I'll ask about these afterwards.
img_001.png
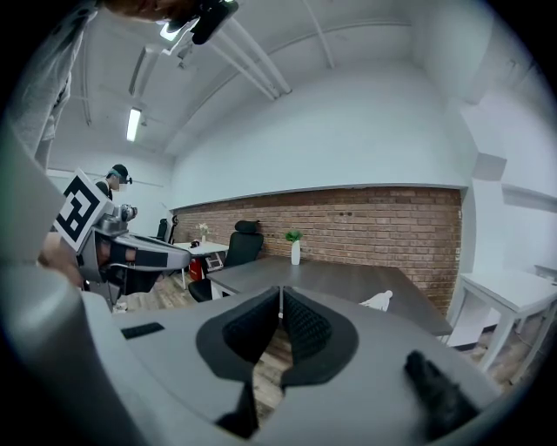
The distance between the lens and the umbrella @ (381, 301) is 1.3 ft.
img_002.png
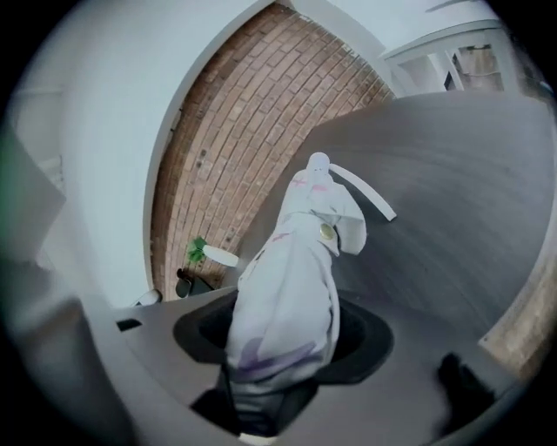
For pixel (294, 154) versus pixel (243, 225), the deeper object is pixel (243, 225).
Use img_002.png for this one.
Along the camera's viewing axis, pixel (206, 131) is 1.9 ft out.
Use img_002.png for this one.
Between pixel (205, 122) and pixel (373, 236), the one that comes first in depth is pixel (373, 236).
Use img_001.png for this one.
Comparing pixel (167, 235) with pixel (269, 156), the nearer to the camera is pixel (269, 156).
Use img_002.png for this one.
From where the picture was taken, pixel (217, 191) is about 2.4 ft away.
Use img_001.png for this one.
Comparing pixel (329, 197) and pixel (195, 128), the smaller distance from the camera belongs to pixel (329, 197).
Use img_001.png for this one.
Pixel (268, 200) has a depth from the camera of 5.1 ft.
